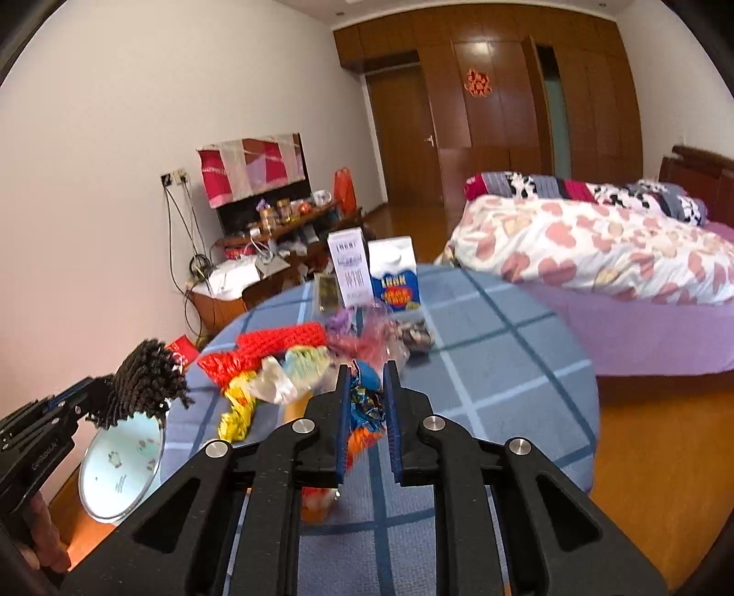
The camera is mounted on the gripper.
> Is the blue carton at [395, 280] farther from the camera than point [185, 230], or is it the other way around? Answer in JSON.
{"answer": "point [185, 230]"}
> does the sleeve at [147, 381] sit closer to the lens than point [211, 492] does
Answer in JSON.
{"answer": false}
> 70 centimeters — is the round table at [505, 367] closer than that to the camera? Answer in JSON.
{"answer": true}
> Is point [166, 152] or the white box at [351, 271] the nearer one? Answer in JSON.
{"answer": "white box at [351, 271]"}
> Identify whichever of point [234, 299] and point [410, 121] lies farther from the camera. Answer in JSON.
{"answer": "point [410, 121]"}
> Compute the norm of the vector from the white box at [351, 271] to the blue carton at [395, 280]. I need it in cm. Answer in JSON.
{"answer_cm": 7.4}
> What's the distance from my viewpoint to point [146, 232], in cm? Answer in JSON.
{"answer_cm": 112.2}
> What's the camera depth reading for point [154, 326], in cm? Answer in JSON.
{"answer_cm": 120.4}
